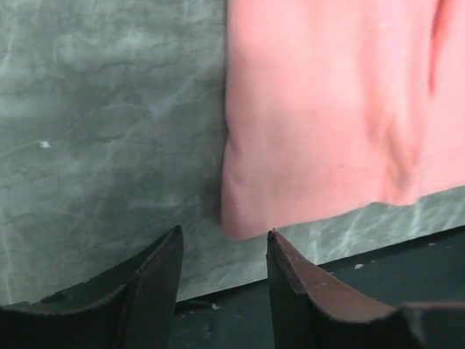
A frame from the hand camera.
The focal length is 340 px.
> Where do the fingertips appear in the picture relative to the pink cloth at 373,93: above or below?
below
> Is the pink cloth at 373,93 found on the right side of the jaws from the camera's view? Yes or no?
yes
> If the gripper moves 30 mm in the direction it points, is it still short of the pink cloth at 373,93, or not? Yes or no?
yes
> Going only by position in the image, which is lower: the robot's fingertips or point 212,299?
point 212,299
